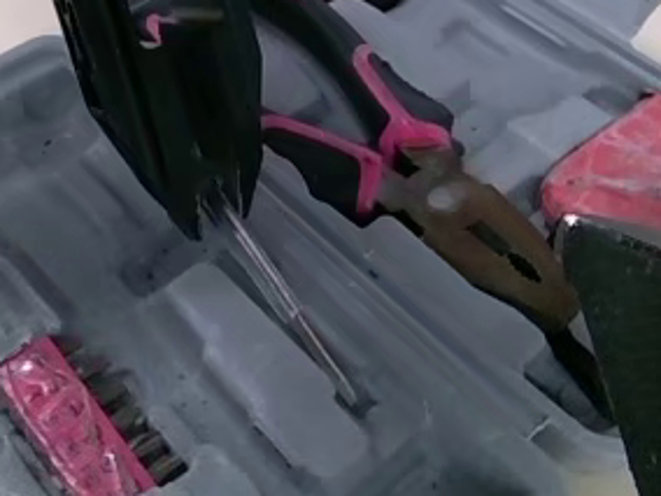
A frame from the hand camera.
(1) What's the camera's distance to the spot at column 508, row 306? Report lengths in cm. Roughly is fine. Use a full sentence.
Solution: Along the camera's viewing axis, the spot at column 508, row 306 is 24 cm out.
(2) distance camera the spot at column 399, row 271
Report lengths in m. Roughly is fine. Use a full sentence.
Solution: The depth of the spot at column 399, row 271 is 0.24 m.
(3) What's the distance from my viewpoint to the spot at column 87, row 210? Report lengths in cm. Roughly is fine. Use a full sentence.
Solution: Seen from the camera, the spot at column 87, row 210 lies at a depth of 25 cm.
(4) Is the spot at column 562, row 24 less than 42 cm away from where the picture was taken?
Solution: Yes
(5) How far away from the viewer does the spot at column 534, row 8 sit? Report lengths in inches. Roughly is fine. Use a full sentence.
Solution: The estimated depth of the spot at column 534, row 8 from the camera is 12 in.
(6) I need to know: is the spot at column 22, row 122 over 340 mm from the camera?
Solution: No
